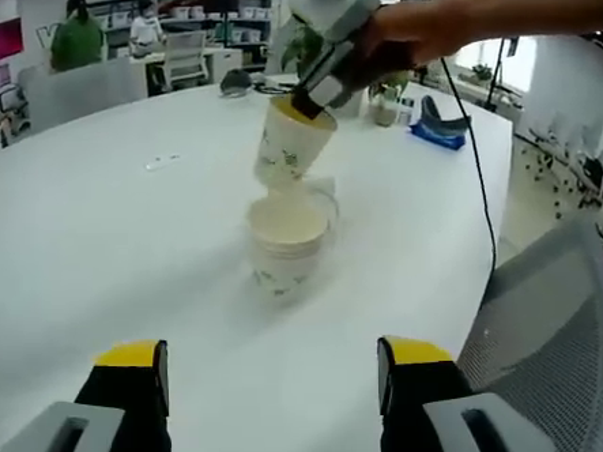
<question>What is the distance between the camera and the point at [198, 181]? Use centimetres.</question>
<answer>48.1 centimetres</answer>
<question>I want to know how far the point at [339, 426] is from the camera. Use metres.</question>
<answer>0.208 metres</answer>
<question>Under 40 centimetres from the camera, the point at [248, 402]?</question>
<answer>yes</answer>
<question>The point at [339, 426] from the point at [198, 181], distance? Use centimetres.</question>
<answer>43.4 centimetres</answer>
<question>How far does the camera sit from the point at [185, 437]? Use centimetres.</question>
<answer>18.1 centimetres</answer>
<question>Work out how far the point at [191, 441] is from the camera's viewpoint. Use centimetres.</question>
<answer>17.9 centimetres</answer>
